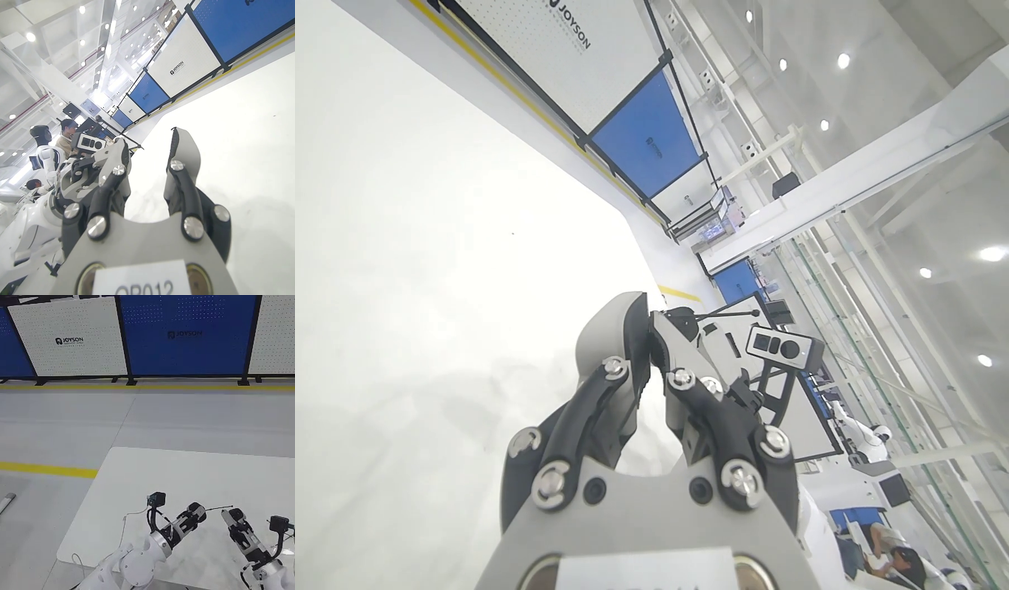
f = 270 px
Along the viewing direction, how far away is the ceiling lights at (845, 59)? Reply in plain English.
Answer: About 2.45 m.
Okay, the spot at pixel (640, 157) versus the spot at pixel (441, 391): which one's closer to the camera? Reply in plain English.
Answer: I'd say the spot at pixel (441, 391).
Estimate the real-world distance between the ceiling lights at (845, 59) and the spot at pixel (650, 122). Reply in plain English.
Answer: roughly 2.22 m
